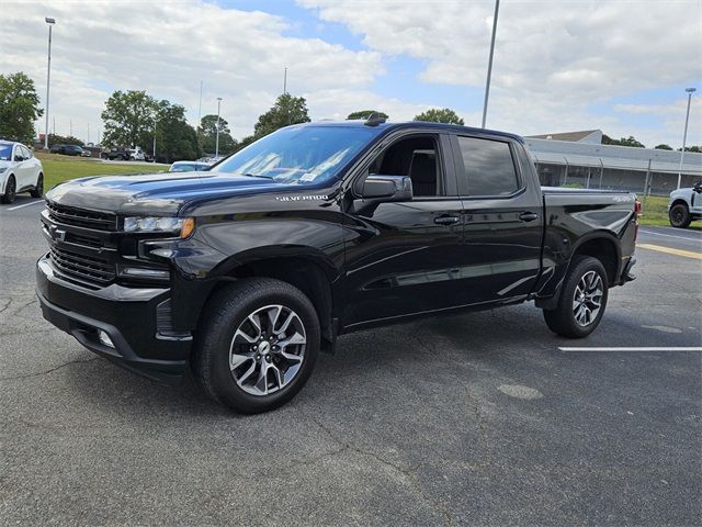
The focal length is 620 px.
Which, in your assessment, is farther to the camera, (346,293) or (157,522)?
(346,293)

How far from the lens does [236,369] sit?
12.5ft

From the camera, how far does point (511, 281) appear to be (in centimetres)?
541

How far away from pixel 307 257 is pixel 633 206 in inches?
164

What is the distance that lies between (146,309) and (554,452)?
250 cm

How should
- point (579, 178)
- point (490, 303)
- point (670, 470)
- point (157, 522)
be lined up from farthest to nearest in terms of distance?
1. point (579, 178)
2. point (490, 303)
3. point (670, 470)
4. point (157, 522)

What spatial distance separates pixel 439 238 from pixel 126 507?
2855 mm

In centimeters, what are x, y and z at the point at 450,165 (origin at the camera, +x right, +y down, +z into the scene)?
(78, -78, 491)

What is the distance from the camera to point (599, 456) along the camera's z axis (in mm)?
3666

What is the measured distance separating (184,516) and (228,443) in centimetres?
73

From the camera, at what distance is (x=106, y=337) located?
354 cm

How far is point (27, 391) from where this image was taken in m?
4.03

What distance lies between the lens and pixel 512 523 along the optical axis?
292 centimetres

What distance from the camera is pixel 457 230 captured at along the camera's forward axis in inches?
191

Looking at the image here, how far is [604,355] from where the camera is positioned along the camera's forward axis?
575 centimetres

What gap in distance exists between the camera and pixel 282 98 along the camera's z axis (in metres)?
47.4

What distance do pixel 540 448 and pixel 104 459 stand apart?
2457mm

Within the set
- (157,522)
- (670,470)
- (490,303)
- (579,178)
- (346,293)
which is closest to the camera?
(157,522)

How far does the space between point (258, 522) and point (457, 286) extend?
2.71m

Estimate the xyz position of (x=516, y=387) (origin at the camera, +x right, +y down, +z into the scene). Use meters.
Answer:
(1.25, 0.94, 4.73)

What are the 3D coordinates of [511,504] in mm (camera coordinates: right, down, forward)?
(795, 1191, 3078)

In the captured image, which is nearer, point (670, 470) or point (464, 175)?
point (670, 470)

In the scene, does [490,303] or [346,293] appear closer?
[346,293]
